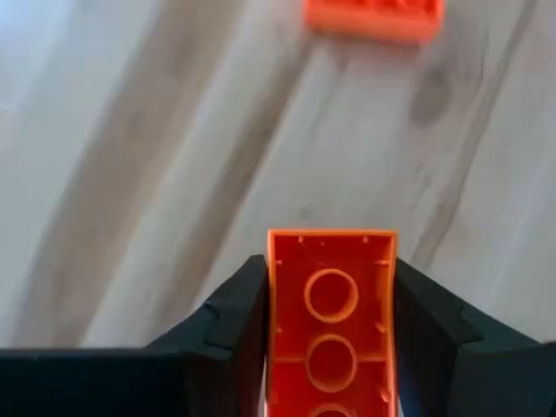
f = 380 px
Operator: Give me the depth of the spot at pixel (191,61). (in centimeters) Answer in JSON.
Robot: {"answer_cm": 20}
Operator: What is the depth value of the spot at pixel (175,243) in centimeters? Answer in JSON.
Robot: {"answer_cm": 19}
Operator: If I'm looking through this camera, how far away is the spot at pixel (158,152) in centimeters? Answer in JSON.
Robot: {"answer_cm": 20}
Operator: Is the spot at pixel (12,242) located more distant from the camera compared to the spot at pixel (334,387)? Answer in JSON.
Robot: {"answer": true}
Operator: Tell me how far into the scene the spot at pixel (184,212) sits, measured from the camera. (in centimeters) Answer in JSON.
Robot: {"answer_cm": 20}
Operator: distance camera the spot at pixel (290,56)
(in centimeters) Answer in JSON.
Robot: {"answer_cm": 20}
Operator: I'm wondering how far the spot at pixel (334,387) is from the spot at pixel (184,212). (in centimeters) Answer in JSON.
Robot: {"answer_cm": 13}
